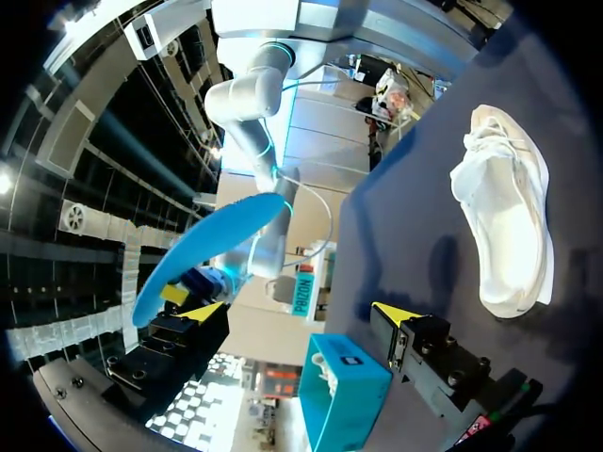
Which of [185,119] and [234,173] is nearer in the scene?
[234,173]

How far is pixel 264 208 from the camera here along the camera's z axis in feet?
0.654

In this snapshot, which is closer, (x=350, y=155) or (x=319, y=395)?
(x=319, y=395)

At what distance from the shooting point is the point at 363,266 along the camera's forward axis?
675mm

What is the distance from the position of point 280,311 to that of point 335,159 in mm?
2019

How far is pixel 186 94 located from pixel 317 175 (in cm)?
495.4

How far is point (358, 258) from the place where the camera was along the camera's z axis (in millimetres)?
737

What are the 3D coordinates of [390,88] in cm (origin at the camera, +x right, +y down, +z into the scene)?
(97.7, -152.8, 157.9)

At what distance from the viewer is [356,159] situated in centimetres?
241.8

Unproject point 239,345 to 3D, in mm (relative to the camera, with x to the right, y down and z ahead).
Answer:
(-802, 1530, 2267)

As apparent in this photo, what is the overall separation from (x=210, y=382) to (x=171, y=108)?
8355mm

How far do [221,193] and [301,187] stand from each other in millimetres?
925

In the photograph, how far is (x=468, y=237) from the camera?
0.800 ft

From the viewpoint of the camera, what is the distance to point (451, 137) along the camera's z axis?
287mm

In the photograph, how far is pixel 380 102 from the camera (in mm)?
1875

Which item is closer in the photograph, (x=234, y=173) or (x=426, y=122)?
(x=426, y=122)

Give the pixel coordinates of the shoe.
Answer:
(509,240)

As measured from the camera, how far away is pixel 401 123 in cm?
175.5
